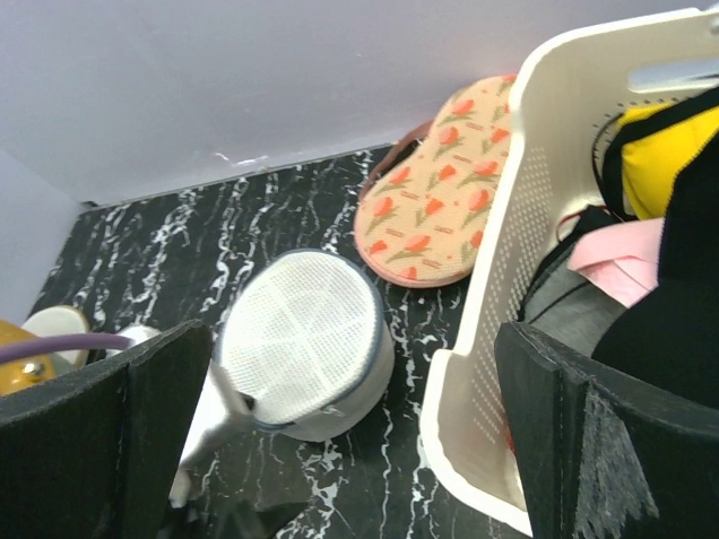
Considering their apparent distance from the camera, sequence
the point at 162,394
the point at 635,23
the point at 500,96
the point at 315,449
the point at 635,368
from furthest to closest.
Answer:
1. the point at 500,96
2. the point at 315,449
3. the point at 635,23
4. the point at 635,368
5. the point at 162,394

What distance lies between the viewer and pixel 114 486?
94 mm

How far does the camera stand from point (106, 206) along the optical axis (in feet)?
3.03

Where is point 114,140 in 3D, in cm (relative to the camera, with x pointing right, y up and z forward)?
(-39.9, 21.1, 81.4)

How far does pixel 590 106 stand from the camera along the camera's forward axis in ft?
1.37

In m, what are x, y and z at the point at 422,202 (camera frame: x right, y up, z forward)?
(0.073, 0.077, 0.563)

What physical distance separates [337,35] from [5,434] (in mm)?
620

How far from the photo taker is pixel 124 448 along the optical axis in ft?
0.32

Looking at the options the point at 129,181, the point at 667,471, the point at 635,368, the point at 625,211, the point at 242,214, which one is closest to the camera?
the point at 667,471

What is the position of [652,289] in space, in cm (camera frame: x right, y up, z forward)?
(18.6, -1.3, 30.1)

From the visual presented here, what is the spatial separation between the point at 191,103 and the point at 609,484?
2.493ft

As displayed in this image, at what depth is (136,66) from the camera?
0.69m

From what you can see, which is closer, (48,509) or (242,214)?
(48,509)

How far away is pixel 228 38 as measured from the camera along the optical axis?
63.1 cm

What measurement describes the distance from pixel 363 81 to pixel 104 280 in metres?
0.52

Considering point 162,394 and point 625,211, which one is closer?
point 162,394

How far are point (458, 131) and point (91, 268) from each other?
2.112ft

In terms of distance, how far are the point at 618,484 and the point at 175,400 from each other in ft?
0.32

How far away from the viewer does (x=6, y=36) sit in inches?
26.62

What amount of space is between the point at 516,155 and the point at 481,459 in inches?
9.14

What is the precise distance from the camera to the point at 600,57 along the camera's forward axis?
1.256 ft

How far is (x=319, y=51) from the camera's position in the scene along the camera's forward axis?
0.62 m

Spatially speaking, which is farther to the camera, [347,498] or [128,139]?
[128,139]
